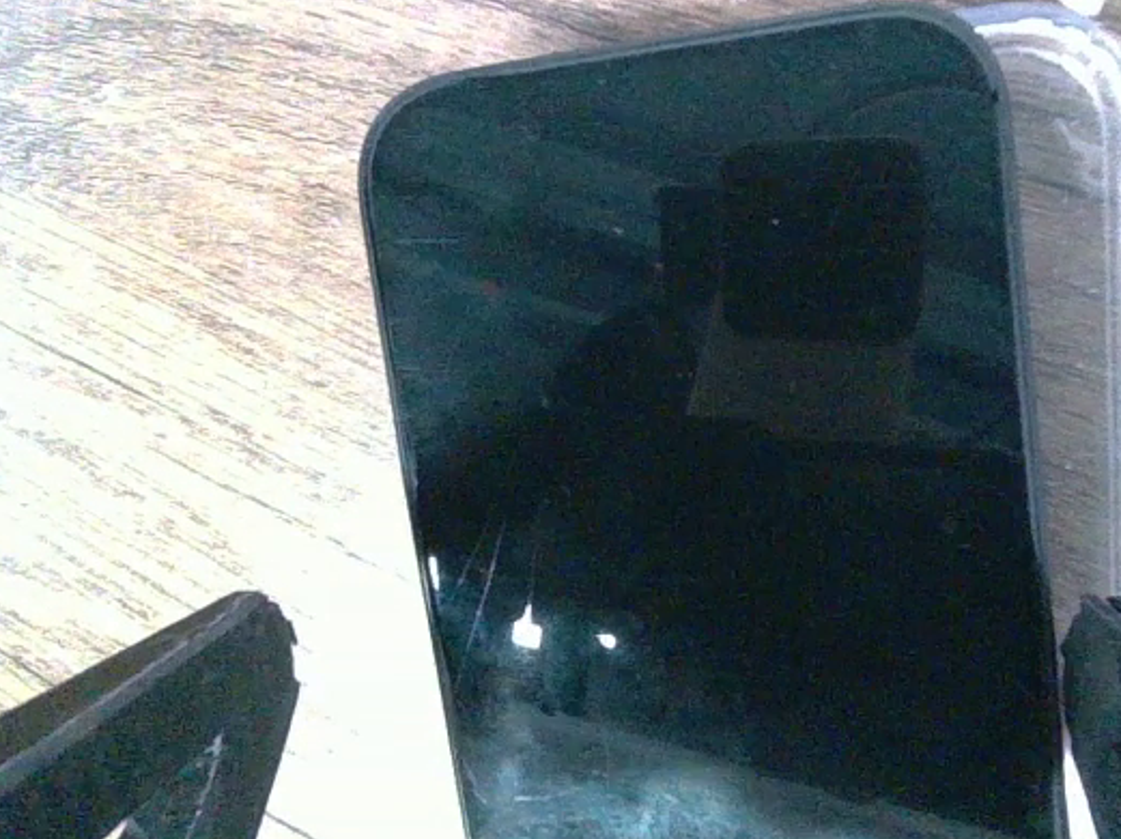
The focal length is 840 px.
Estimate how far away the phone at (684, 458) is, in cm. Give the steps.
True size ≈ 7.1 cm
Opposite edges: (407, 484), (1022, 428)
Apparent size = √((1022 - 407)² + (484 - 428)²) = 618 px
Distance from the camera = focal length × true size / apparent size = 840 × 7.1 / 618 = 9.7 cm
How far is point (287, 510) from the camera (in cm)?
13.4
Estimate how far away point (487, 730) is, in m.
0.103
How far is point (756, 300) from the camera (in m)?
0.090
